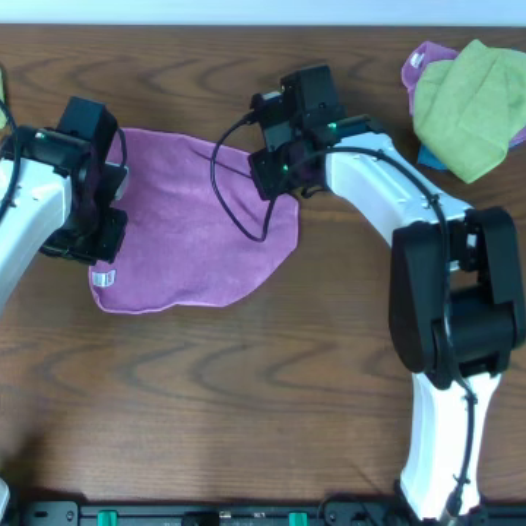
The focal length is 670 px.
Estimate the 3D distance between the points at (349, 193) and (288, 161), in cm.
17.2
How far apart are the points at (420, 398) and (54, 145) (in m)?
0.402
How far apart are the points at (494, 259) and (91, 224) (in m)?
0.398
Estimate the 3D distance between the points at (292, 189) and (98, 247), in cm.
28.2
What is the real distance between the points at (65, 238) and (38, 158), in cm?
16.2
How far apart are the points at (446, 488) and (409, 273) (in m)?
0.248
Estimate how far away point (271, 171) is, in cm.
87.3
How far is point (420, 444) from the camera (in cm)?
63.9
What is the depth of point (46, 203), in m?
0.554
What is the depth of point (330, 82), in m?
0.757
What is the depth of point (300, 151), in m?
0.725
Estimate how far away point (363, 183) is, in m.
0.637
